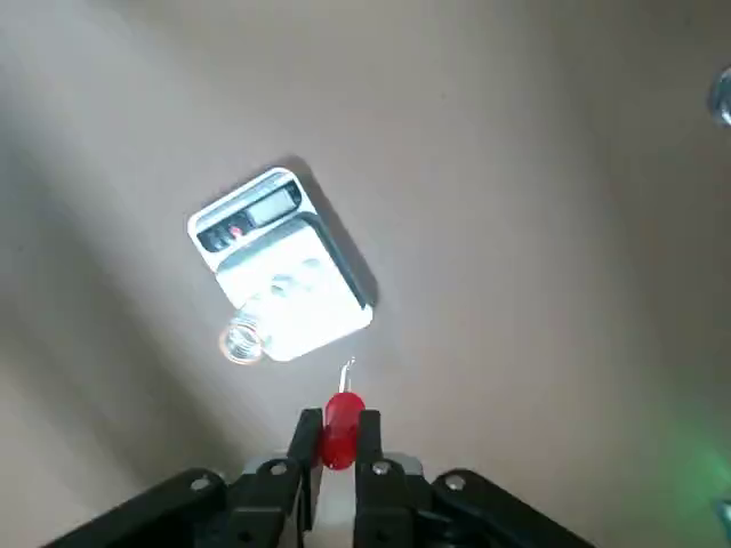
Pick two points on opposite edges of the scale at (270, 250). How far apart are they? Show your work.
Actual size ≈ 20.5 cm
Edges: (232, 192), (310, 351)
Size in pixels = √((310 - 232)² + (351 - 192)²) = 177 px
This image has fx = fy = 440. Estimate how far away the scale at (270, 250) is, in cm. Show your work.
Distance = focal length · actual size / size in pixels = 440 · 20.5 / 177 = 51.0 cm
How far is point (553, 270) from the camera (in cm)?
48.8
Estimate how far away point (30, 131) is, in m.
0.51
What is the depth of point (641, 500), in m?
0.58
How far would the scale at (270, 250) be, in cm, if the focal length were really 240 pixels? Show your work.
Distance = focal length · actual size / size in pixels = 240 · 20.5 / 177 = 27.8 cm
